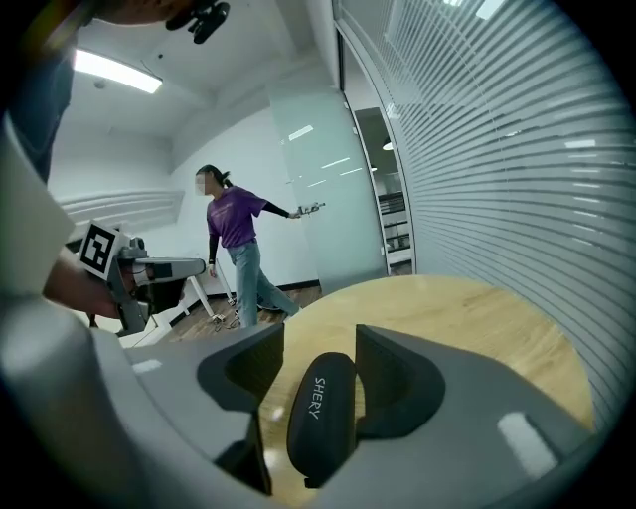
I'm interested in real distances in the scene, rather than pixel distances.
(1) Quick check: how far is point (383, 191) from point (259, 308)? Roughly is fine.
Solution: about 2.20 meters
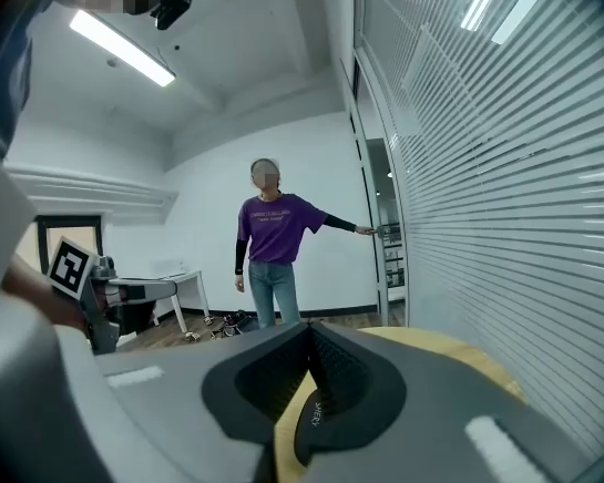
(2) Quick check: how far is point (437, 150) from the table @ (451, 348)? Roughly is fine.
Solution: about 0.62 meters
